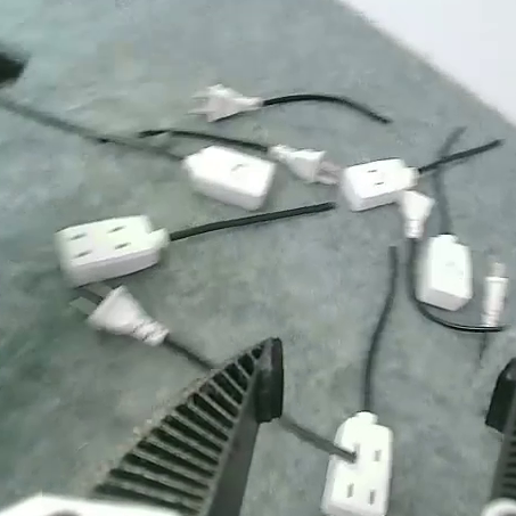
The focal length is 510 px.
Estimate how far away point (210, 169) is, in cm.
34.3
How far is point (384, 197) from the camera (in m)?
0.39
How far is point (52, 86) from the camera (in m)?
0.36
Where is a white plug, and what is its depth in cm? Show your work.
Location: (357, 486)
Opposite edges: (329, 461), (389, 473)
Span in the image = sqrt((389 - 329)^2 + (473 - 461)^2) = 61 px
Actual span ≈ 3.2 cm
Depth = focal length * actual span / span in the image = 510 * 3.2 / 61 = 26.8 cm
